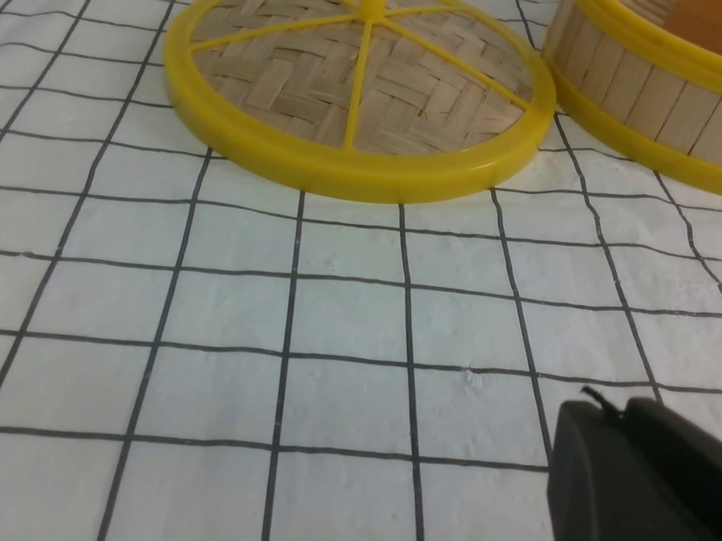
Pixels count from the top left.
The z-distance from the camera to the lid at (357, 97) is 343 millimetres.
The surface at (42, 263) is at a depth of 270 millimetres.
The surface at (350, 155) appears at a camera distance of 323 millimetres.
The camera is separated from the surface at (415, 164) by 327 millimetres.
In this image, the depth of the surface at (611, 265) is roughly 316 millimetres.
Between the surface at (423, 515) and the surface at (237, 332), the lens is nearest to the surface at (423, 515).
